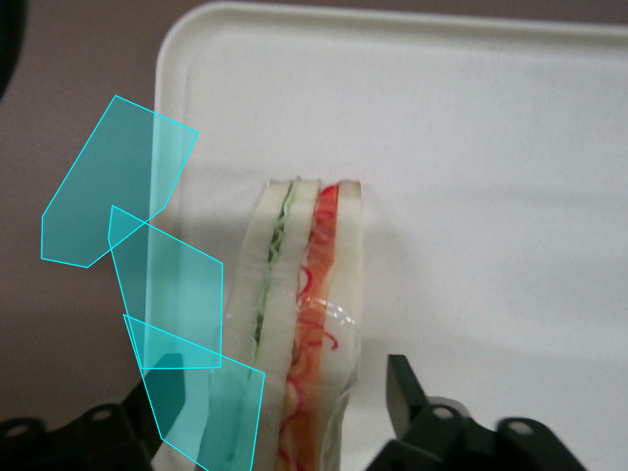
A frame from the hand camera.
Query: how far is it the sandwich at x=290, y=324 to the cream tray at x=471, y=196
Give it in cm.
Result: 11.7
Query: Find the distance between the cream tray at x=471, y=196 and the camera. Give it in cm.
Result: 19.5
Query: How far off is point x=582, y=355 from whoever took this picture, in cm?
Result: 20.0
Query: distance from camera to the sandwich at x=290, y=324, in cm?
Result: 14.2
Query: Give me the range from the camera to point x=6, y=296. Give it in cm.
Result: 21.7
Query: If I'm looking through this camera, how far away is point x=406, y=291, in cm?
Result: 20.2
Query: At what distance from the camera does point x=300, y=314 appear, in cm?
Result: 14.5
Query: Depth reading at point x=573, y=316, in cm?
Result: 19.9
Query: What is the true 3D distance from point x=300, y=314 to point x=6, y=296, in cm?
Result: 18.5
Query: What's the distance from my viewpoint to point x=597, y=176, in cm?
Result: 19.1
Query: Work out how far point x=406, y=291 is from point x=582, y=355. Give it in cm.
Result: 9.9
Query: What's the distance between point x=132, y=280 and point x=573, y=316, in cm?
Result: 23.9
